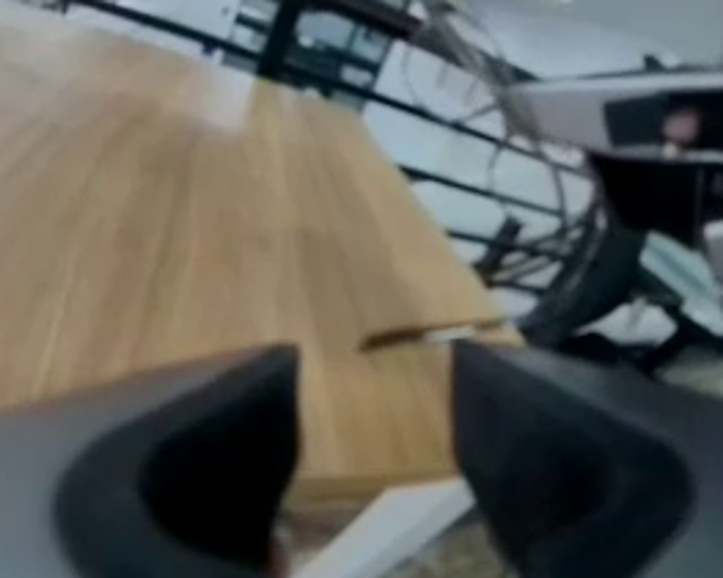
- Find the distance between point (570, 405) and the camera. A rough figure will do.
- 69 millimeters
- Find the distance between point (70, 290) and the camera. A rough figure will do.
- 233 millimeters
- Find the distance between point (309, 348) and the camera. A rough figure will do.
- 290 millimeters
